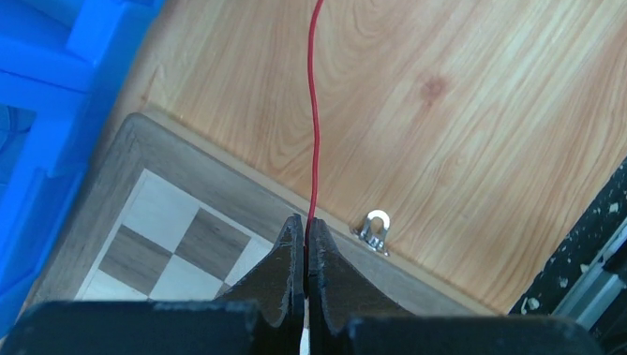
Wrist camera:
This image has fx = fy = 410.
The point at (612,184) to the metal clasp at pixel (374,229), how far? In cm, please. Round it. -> 15
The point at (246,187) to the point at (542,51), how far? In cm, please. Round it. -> 17
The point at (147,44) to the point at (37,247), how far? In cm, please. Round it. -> 12
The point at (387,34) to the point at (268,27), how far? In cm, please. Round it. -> 6
